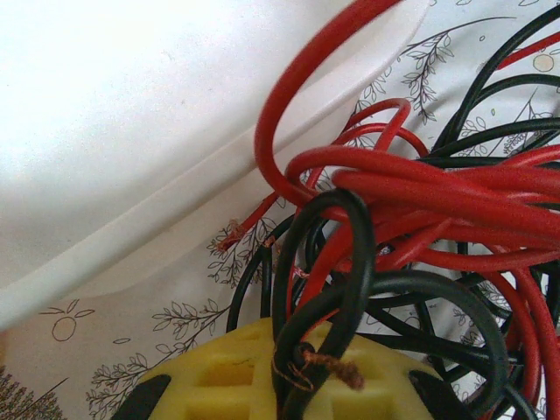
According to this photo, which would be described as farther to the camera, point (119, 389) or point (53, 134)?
point (53, 134)

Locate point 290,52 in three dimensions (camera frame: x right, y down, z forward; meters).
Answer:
(0.003, -0.064, 0.138)

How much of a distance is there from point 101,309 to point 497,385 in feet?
0.389

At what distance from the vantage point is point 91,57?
14.3 cm

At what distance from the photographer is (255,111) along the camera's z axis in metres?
0.133

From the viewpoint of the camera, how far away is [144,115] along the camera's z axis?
13.5 centimetres

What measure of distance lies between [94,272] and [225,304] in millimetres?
64

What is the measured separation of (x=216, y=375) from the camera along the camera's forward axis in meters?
0.073

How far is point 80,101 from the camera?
0.452 ft

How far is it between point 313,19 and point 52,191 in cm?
12.4

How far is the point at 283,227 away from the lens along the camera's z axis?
0.398ft

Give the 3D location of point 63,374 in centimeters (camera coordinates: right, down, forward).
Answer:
(-7.4, 5.5, 11.3)

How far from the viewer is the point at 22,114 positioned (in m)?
0.137

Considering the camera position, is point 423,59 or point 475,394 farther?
point 423,59

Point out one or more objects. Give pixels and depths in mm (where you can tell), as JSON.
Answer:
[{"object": "white tray", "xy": [131, 131], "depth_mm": 133}, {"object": "cables", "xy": [420, 201]}]

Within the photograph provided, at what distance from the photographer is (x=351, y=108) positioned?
0.131 metres

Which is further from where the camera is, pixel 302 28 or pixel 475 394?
pixel 302 28

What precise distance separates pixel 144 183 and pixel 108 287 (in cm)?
3.9
